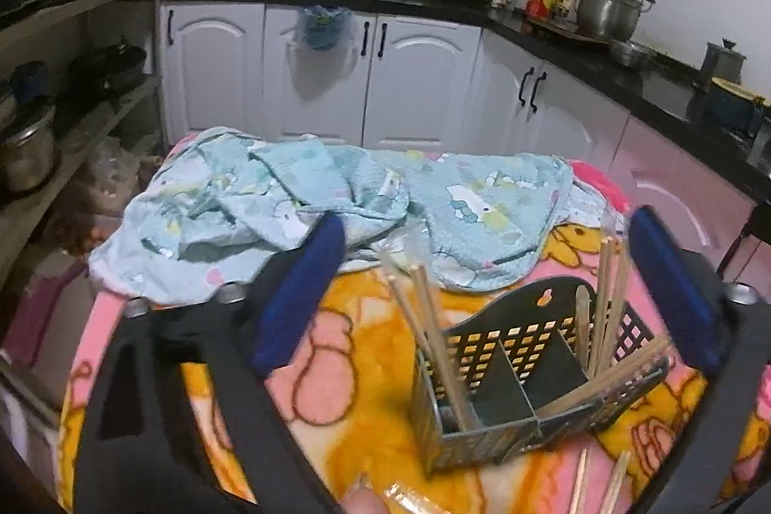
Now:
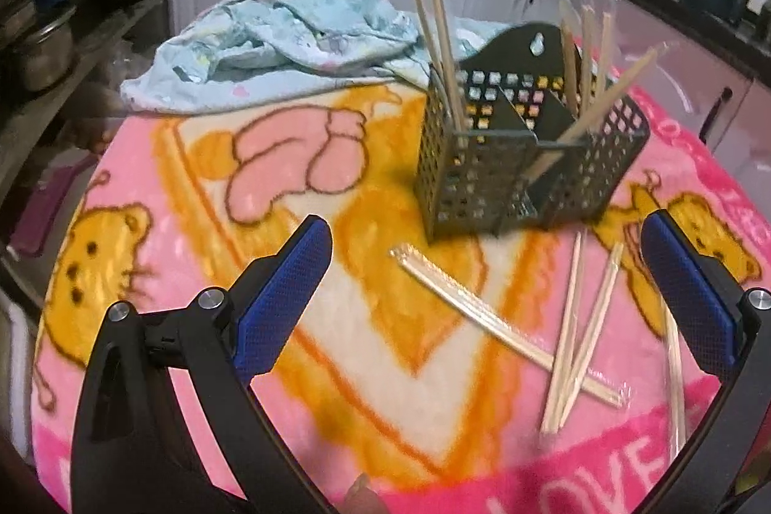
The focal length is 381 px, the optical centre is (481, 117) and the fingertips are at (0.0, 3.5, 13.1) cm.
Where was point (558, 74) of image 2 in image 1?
[568, 316]
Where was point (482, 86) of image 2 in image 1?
[478, 343]
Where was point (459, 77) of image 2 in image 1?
[450, 342]
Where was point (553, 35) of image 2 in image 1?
[565, 286]
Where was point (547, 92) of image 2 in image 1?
[554, 332]
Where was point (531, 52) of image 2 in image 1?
[537, 306]
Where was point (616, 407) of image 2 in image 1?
out of view
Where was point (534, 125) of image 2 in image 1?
[535, 370]
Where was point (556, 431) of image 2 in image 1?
out of view
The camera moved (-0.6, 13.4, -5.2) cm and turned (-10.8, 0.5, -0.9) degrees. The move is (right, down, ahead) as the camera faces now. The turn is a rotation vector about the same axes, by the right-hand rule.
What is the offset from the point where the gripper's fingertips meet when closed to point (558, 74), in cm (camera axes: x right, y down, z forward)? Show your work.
In image 1: (568, 316)
Lens distortion: too large to triangulate
Depth: about 32.5 cm
Right of the camera = (x - centre x) * depth / focal length = (558 - 481) * 32.5 / 381 = 6.6 cm
Down from the camera = (y - centre y) * depth / focal length = (74 - 117) * 32.5 / 381 = -3.7 cm
Offset = (right, down, depth) - fingertips = (6.6, -3.7, 32.5) - (0.0, 3.5, 13.1) = (6.6, -7.2, 19.4) cm
Between the fingers? no
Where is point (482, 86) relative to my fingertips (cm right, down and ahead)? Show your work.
In image 1: (478, 343)
Lens distortion: too large to triangulate
Depth: about 30.6 cm
Right of the camera = (x - centre x) * depth / focal length = (482 - 481) * 30.6 / 381 = 0.1 cm
Down from the camera = (y - centre y) * depth / focal length = (86 - 117) * 30.6 / 381 = -2.5 cm
Offset = (right, down, depth) - fingertips = (0.1, -2.5, 30.6) - (0.0, 3.5, 13.1) = (0.1, -6.0, 17.5) cm
Between the fingers? no
